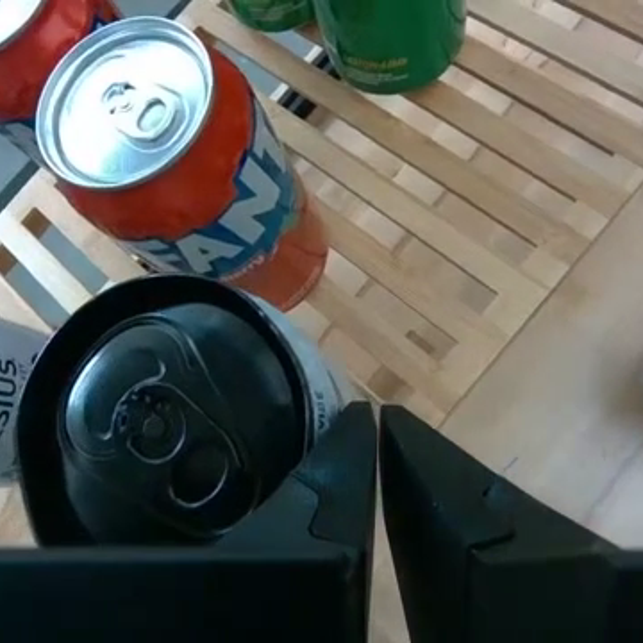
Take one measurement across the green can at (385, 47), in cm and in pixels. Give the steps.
True size ≈ 6.0 cm
Edges: (325, 47), (459, 47)
Size in pixels = 459 - 325 = 134 px
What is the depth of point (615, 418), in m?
0.37
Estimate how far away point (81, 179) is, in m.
0.15
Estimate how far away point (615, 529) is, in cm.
35.9
